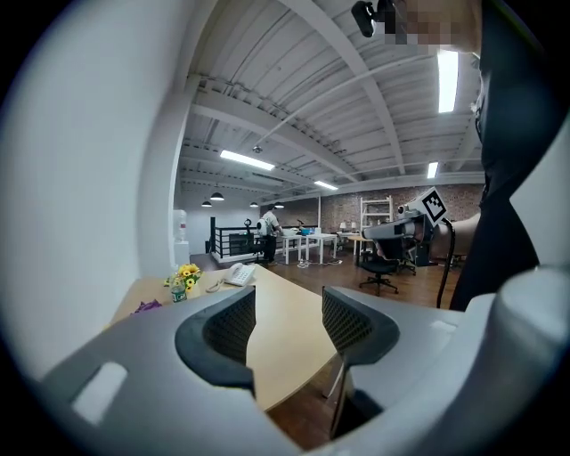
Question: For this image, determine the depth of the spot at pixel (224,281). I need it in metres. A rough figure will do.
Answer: 0.80 metres

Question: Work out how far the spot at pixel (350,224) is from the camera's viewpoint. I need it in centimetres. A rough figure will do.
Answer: 522 centimetres

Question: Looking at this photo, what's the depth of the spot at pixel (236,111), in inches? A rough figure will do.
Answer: 59 inches

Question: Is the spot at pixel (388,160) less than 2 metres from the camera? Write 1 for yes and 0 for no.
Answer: 0

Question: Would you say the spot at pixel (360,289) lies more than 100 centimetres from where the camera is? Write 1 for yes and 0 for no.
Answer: 1

